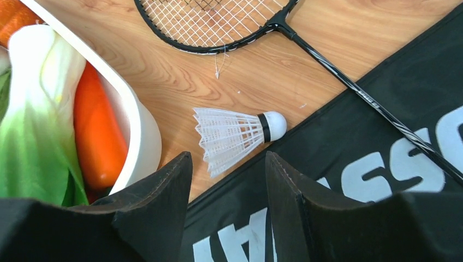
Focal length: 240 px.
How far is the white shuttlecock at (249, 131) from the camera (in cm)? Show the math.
Physical span ≈ 7.7 cm
Opposite edges: (199, 144), (286, 122)
Span in pixels = √((286 - 199)² + (144 - 122)²) = 90 px
Depth = focal length · physical span / span in pixels = 240 · 7.7 / 90 = 20.5 cm
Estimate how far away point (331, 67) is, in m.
0.202
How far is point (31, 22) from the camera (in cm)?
27.2
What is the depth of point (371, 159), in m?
0.186
